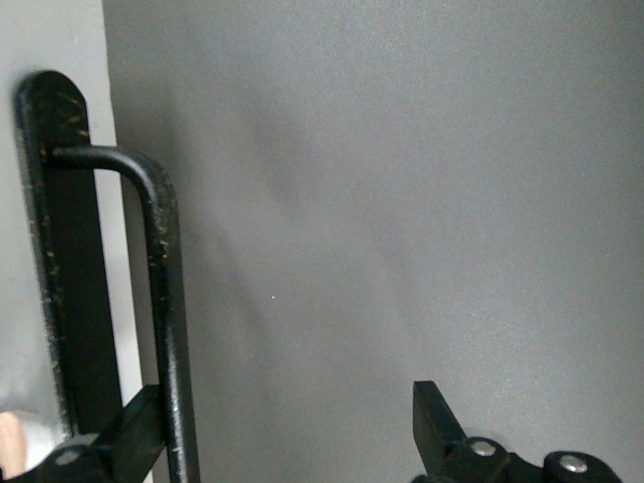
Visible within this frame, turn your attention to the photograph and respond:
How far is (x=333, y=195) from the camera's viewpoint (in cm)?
27.3

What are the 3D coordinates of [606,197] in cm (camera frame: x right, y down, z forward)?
(18.1, -2.8, 26.4)

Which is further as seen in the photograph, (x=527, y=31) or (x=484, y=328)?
(x=484, y=328)

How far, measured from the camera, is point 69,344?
5.56 inches

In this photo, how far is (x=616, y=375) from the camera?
28.9cm

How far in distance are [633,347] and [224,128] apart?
0.314m

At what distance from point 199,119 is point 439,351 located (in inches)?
8.85

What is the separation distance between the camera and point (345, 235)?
278 millimetres

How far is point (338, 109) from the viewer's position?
262 millimetres

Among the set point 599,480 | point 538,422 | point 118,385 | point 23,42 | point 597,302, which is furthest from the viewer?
point 538,422

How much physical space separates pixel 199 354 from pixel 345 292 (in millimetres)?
118

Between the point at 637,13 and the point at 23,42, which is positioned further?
the point at 637,13

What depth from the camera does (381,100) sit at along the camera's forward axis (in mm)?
260

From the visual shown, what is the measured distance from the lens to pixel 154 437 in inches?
5.31

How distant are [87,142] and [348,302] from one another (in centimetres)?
18.9

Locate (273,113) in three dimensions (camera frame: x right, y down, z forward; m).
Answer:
(-0.031, -0.081, 0.265)

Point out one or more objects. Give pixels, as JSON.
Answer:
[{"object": "black wire handle", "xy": [166, 312]}]

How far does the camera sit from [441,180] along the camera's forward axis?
0.268 metres
